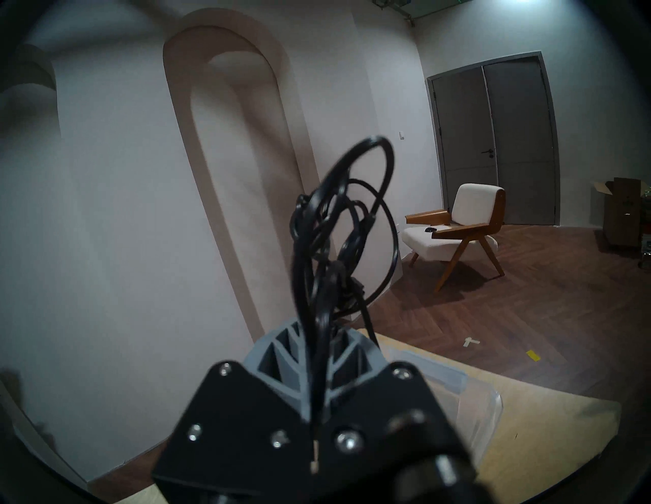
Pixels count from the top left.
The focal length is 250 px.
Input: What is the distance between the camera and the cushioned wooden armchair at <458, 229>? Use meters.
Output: 1.856
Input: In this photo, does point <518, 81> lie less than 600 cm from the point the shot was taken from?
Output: yes
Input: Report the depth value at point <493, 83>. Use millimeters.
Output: 2724
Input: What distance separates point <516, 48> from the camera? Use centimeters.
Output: 234.8
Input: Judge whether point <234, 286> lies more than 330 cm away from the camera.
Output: no
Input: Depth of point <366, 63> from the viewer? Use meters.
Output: 2.338
